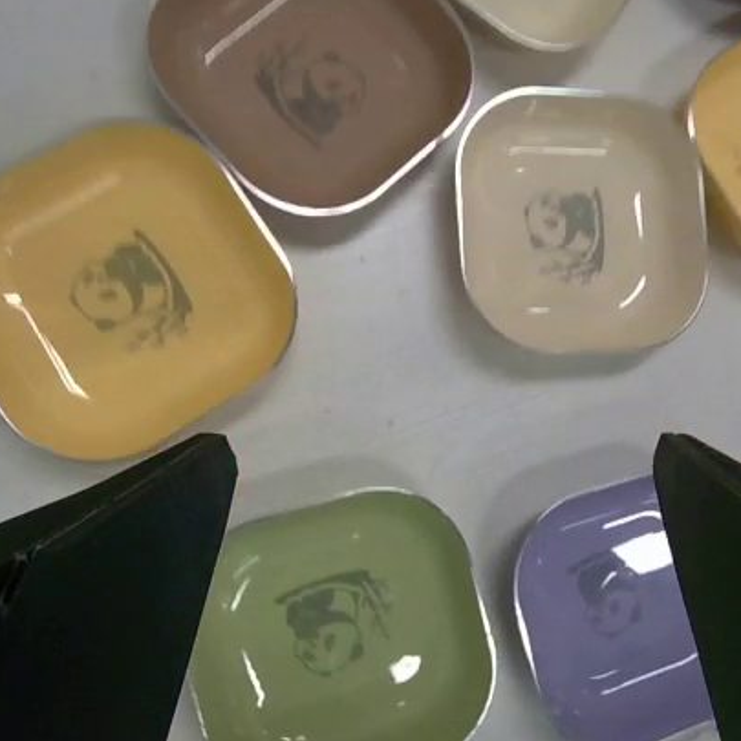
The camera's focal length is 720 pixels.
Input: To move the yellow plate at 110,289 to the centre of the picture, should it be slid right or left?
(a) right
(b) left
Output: (a) right
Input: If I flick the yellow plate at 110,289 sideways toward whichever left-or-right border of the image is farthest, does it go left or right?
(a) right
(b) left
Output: (a) right
